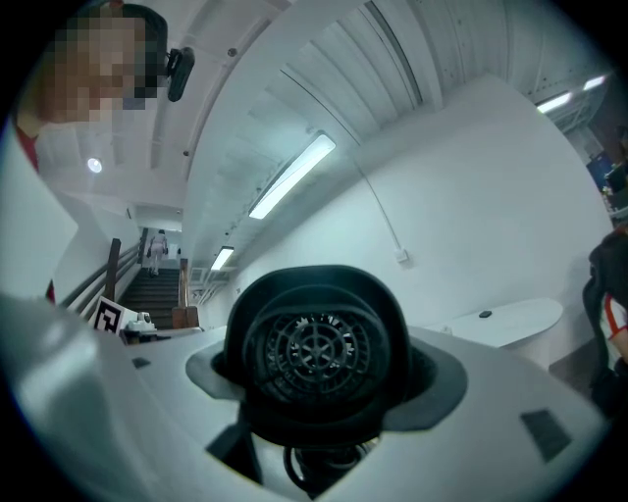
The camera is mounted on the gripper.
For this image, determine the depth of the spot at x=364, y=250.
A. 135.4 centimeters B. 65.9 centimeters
A
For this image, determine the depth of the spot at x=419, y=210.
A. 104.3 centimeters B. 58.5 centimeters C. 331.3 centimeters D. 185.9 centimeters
A
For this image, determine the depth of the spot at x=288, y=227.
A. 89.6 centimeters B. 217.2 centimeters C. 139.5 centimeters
B
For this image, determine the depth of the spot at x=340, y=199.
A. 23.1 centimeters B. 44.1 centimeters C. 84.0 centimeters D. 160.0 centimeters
D
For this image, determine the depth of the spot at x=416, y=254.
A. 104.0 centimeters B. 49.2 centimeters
A
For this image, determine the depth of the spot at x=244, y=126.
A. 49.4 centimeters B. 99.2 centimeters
B
